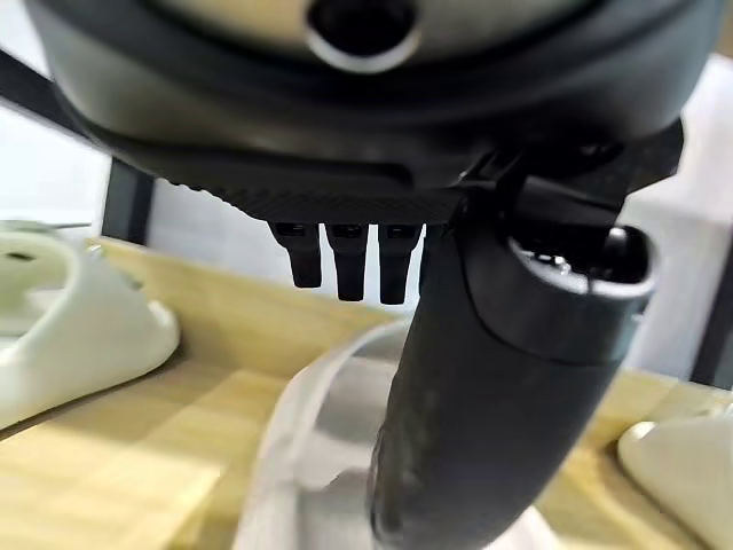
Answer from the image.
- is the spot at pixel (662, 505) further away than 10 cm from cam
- Yes
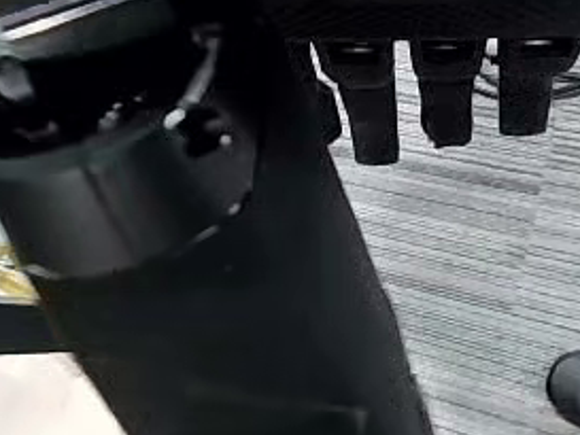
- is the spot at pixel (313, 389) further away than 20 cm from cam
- No
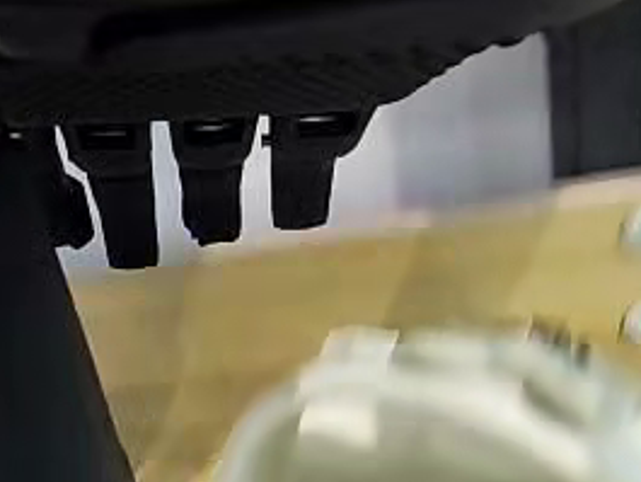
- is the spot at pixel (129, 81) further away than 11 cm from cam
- No
